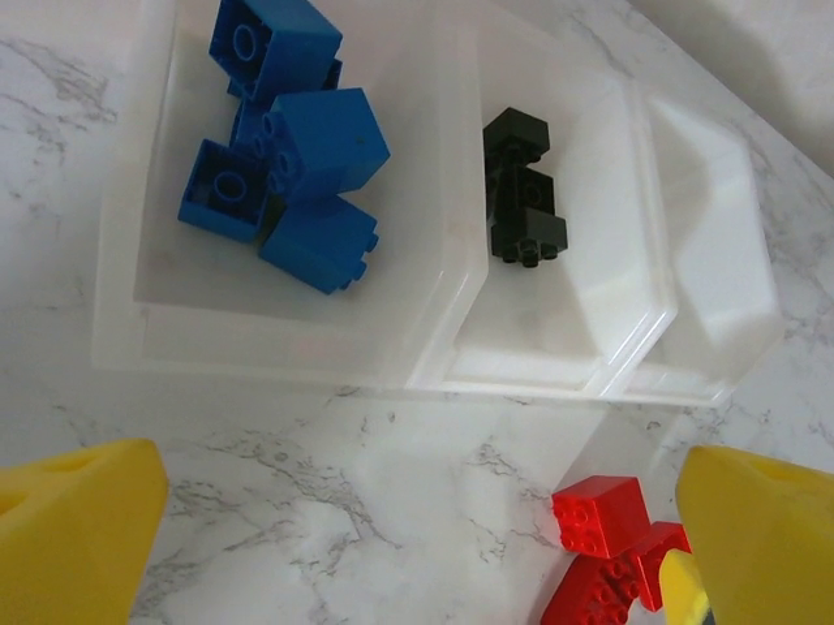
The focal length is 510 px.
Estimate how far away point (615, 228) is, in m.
0.277
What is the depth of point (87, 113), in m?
0.216
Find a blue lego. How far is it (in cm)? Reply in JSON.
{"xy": [276, 46], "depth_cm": 19.6}
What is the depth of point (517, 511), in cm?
27.7
